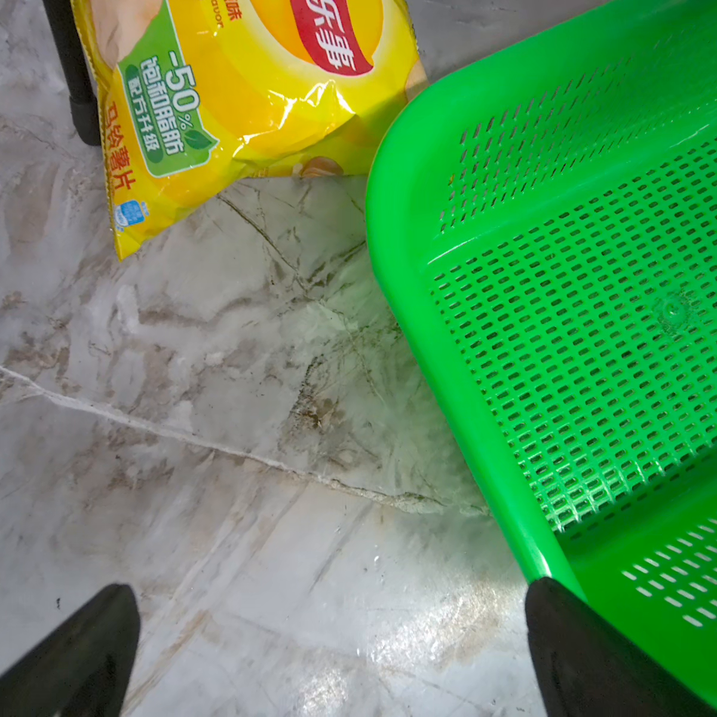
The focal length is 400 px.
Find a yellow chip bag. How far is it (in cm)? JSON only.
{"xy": [243, 88], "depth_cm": 18.5}
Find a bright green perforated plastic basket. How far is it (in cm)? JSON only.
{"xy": [642, 195], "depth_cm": 26.3}
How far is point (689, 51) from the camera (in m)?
0.20
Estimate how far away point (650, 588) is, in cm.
19.6
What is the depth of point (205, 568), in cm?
22.5
